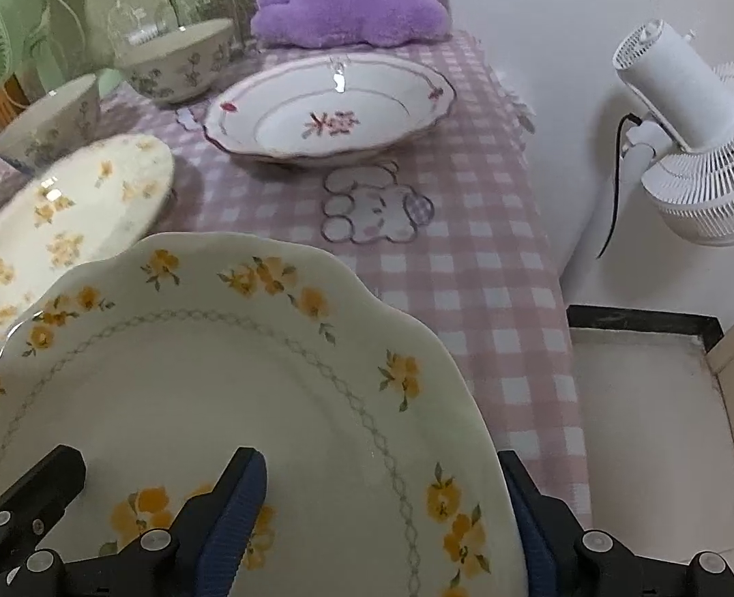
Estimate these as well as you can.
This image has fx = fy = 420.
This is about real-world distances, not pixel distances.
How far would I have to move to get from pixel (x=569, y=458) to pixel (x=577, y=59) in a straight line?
About 576 mm
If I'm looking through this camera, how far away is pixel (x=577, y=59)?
About 478 mm
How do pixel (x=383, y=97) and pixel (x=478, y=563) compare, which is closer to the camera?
Pixel (x=478, y=563)
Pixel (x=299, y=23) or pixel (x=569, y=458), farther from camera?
Pixel (x=299, y=23)
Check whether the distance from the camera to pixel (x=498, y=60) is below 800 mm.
Yep
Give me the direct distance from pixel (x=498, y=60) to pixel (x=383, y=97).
About 315 mm
